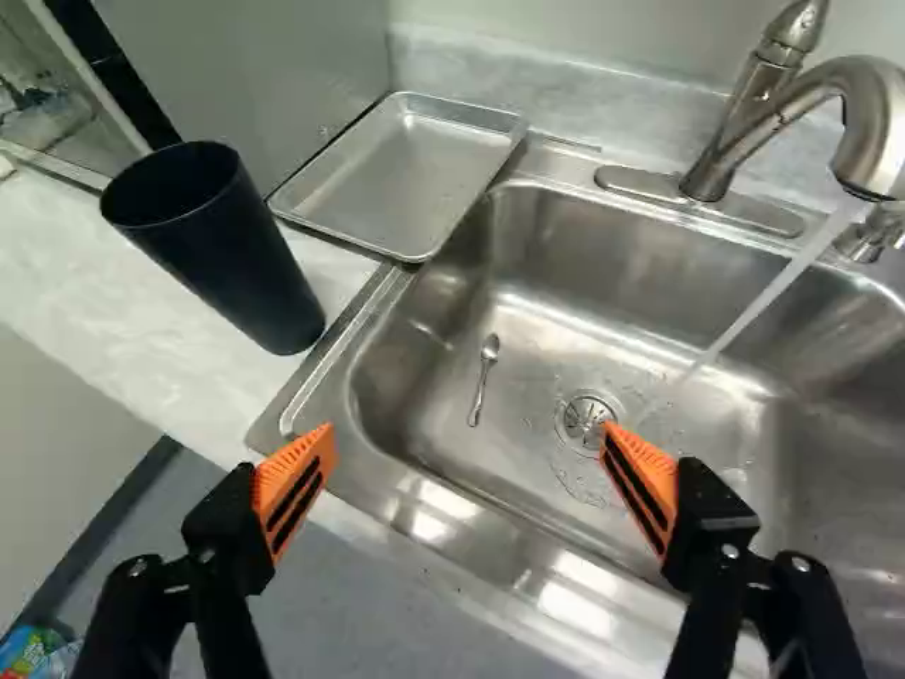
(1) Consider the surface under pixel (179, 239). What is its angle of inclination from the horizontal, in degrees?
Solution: 84
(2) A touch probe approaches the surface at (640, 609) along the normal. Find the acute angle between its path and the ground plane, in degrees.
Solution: 89
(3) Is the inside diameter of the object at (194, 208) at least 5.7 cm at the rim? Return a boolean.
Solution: true
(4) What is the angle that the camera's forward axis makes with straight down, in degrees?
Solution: 31
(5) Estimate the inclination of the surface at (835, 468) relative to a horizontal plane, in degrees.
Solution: 87
